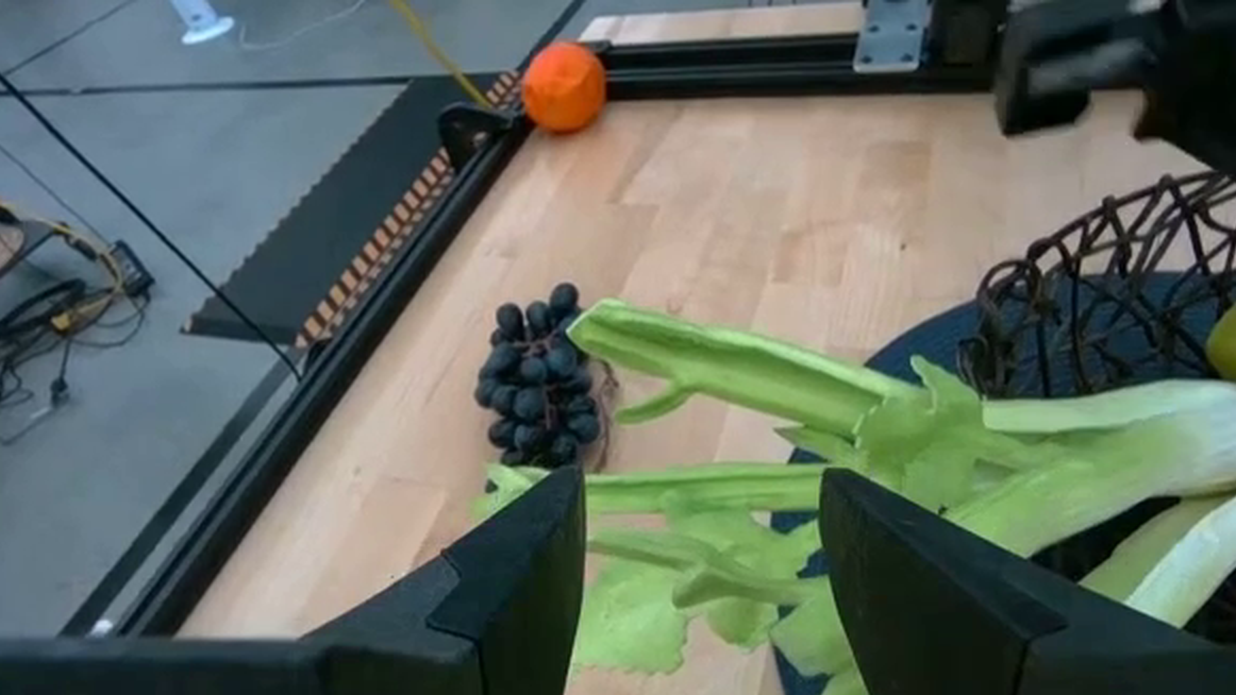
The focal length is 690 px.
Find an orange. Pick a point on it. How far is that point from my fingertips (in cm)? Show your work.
Where the fingertips would meet: pixel (701, 509), depth ≈ 11.0 cm
Orange: pixel (562, 77), depth ≈ 57.4 cm
Ahead = object depth - fingertip depth = 57.4 - 11.0 = 46.4 cm
Right of the fingertips ≈ -7.3 cm
Down from the fingertips ≈ -28.0 cm
Total distance = sqrt(ahead^2 + right^2 + down^2) = sqrt(46.4^2 + (-7.3)^2 + (-28.0)^2) = 54.7 cm
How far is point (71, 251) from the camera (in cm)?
245.4
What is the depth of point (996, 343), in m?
0.25
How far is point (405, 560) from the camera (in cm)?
36.0
